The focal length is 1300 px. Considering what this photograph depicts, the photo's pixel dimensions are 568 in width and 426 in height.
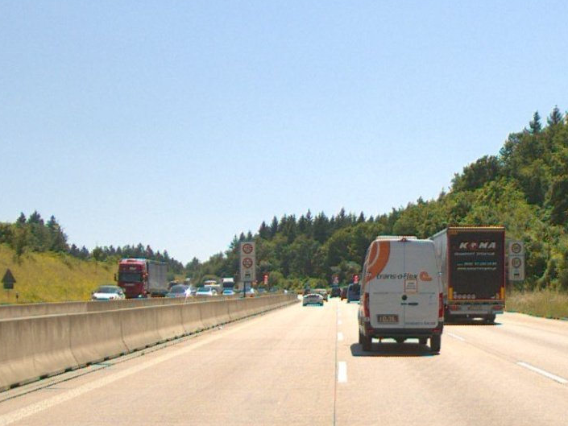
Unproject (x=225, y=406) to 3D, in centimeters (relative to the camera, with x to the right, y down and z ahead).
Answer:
(-75, 238, 1677)

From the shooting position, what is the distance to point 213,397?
18.2 metres

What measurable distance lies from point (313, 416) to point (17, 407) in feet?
12.9

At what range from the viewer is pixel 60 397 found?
60.3ft

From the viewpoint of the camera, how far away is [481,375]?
22386 mm

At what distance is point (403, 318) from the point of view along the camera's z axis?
2915 cm

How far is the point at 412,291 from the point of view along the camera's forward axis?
29.4 metres

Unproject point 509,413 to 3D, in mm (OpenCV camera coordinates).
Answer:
(2729, 2317, 15523)

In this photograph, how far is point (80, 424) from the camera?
14.7 metres

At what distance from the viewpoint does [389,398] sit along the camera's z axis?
59.0ft

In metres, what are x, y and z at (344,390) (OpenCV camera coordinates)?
(0.89, 2.51, 19.21)

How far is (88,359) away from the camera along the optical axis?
2641cm

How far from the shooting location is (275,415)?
612 inches
